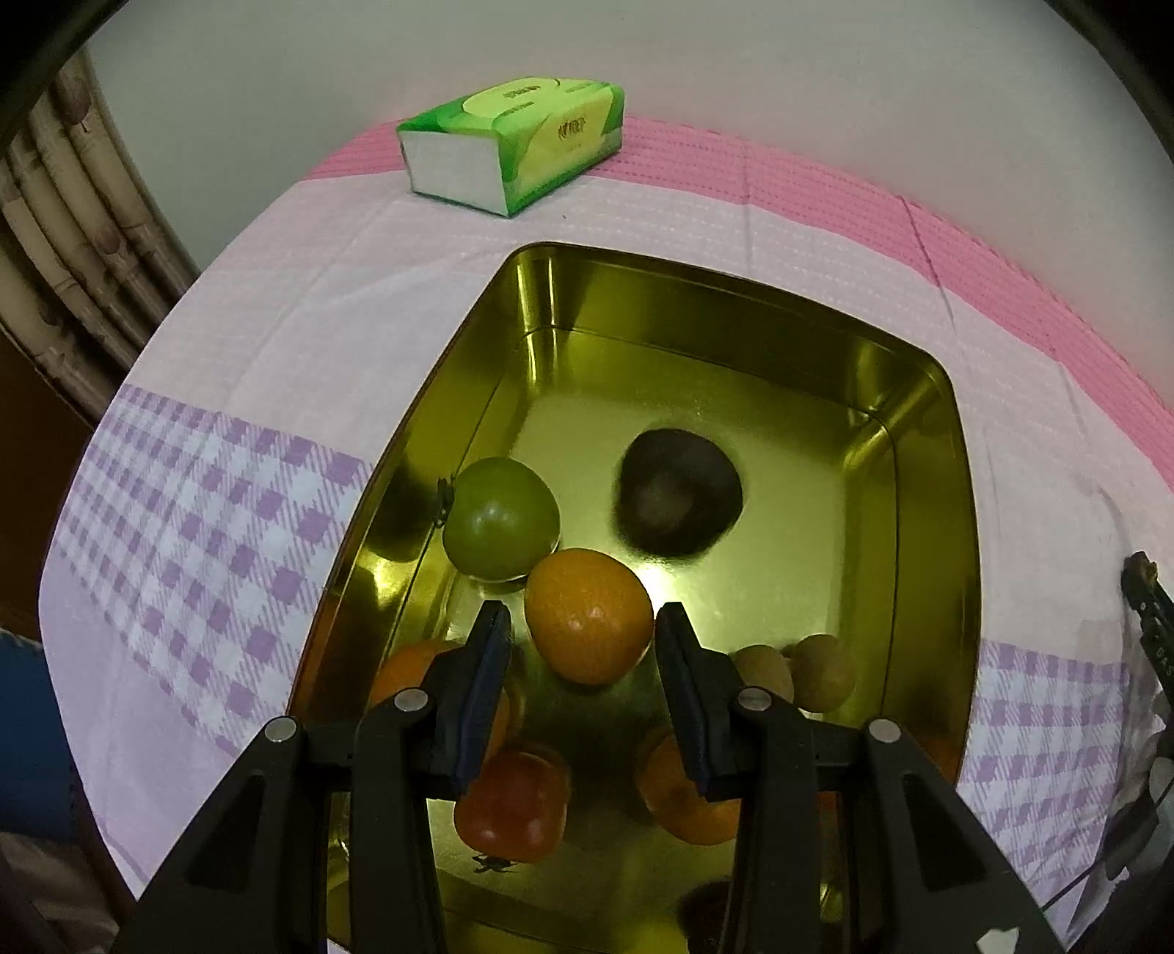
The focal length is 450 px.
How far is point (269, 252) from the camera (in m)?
0.244
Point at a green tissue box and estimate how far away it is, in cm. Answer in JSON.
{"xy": [491, 150], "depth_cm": 19.6}
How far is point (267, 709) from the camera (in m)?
0.128
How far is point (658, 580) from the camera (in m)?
0.150
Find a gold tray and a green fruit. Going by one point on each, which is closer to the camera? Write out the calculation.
Gold tray: at (580, 349), depth ≈ 18.7 cm
Green fruit: at (503, 514), depth ≈ 12.6 cm
Depths: 12.6 < 18.7
Answer: green fruit
